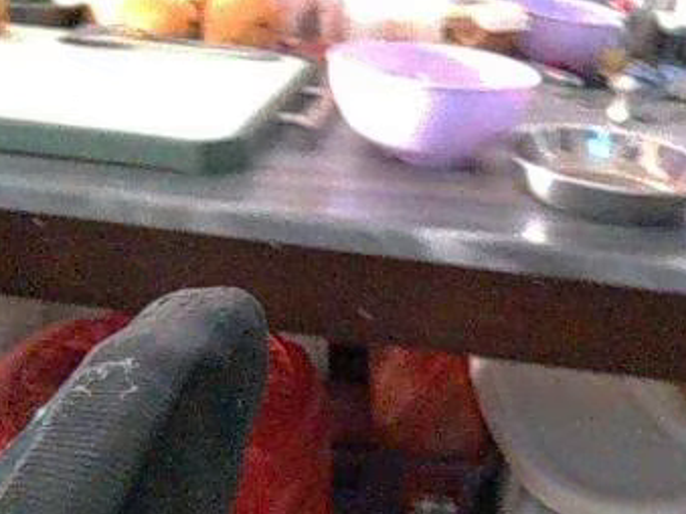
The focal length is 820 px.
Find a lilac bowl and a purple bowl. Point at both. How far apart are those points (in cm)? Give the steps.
Lilac bowl: at (432, 104), depth ≈ 50.7 cm
Purple bowl: at (571, 29), depth ≈ 86.7 cm
Gap across the image ≈ 21.0 cm
Depth gap = 86.7 - 50.7 = 36.0 cm
Total distance = √(gap across the image² + depth gap²) = √(21.0² + 36.0²) = 41.7 cm
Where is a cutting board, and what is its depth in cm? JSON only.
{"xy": [185, 110], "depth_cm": 53.7}
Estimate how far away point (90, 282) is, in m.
0.49
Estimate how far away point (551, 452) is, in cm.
96.9
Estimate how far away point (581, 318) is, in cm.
49.0
